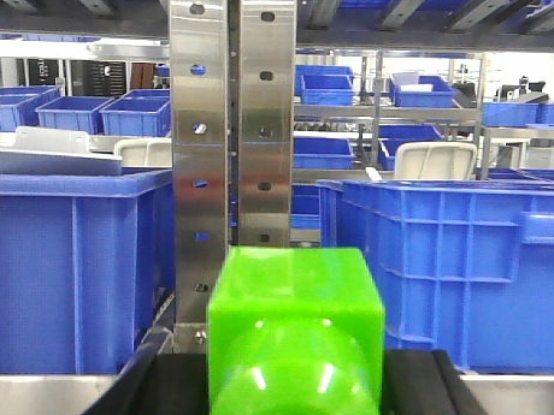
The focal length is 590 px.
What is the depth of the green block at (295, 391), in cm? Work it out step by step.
Real span ≈ 2.8 cm
Opposite edges: (208, 391), (381, 391)
Span in pixels = 381 − 208 = 173 px
Distance from the camera = focal length × real span / span in pixels = 590 × 2.8 / 173 = 9.5 cm
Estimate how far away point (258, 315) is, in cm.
9.7
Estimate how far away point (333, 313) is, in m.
0.097
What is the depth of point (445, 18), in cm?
121.0
